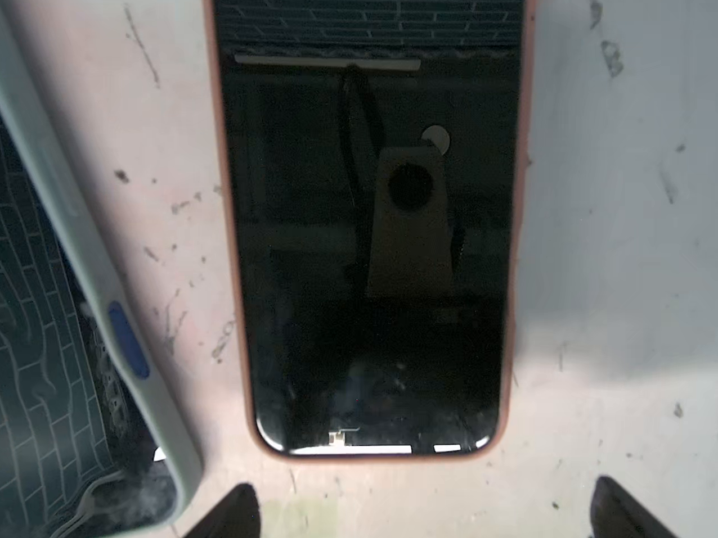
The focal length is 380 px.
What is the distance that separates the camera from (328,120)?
0.096 m

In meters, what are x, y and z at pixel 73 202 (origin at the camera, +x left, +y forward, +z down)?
(0.069, 0.107, -0.015)

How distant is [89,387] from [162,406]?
0.018m

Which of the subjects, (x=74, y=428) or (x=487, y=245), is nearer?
(x=487, y=245)

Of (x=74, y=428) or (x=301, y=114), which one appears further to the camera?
(x=74, y=428)

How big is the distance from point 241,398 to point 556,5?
0.442ft

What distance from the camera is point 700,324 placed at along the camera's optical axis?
0.330 ft

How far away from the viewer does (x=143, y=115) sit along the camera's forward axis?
0.109 meters

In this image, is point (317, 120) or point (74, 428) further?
point (74, 428)

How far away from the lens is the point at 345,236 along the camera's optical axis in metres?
0.101

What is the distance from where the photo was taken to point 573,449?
0.371ft

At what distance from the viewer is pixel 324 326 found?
4.13 inches

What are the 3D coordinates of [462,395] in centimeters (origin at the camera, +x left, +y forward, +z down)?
(-3.0, 10.4, 3.4)

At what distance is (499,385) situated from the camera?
101 millimetres

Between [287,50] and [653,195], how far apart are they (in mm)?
103

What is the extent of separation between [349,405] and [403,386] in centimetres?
1.6

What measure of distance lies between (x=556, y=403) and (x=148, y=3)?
15.0cm

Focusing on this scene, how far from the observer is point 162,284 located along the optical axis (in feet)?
0.384

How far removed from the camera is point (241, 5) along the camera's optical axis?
9.3cm

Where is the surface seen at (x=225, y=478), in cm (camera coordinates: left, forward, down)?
(4.2, 12.8, 6.3)

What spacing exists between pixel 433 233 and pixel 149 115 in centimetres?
7.8
